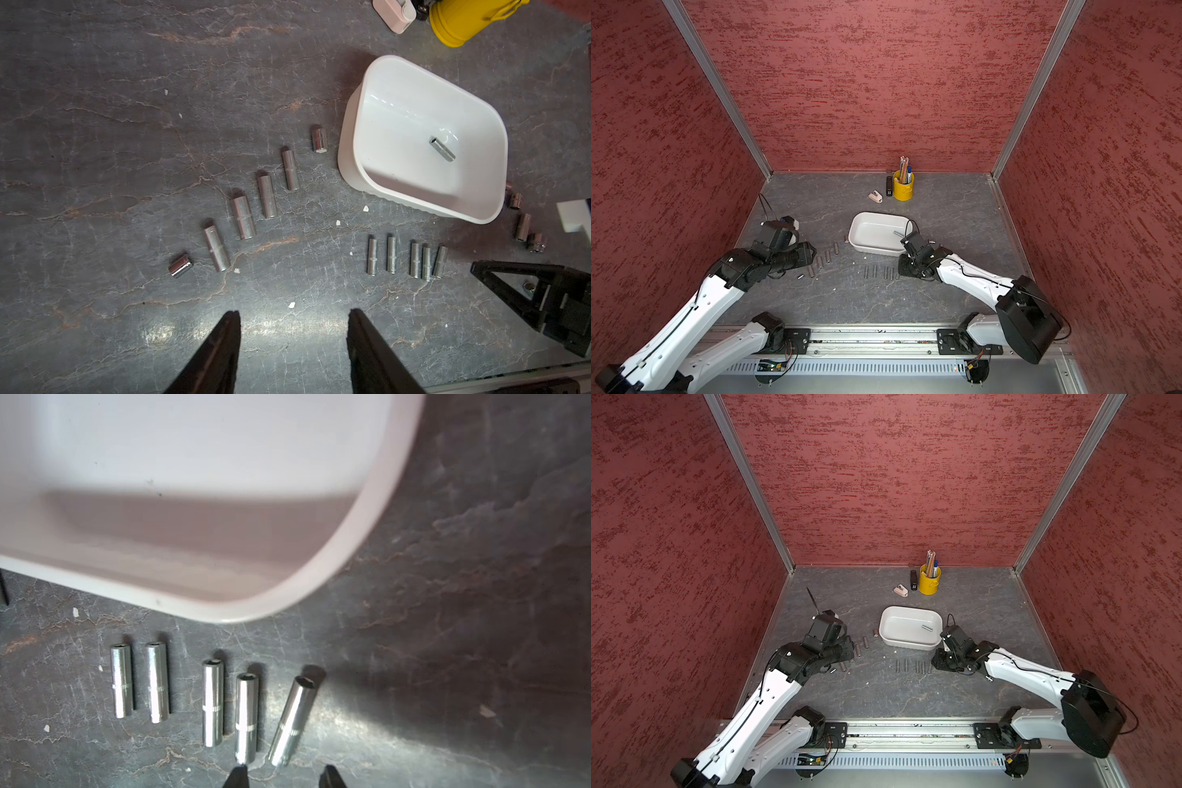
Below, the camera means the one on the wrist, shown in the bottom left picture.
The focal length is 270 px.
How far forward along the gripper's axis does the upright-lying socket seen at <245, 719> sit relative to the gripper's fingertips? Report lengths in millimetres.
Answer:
48
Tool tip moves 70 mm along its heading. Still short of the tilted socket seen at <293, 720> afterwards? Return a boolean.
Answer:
false
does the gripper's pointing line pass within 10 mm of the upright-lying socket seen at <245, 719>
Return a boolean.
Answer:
false
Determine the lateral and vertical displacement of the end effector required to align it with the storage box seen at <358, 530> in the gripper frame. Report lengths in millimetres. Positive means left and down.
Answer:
(-16, -79)
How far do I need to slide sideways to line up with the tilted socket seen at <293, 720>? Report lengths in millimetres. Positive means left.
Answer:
-6
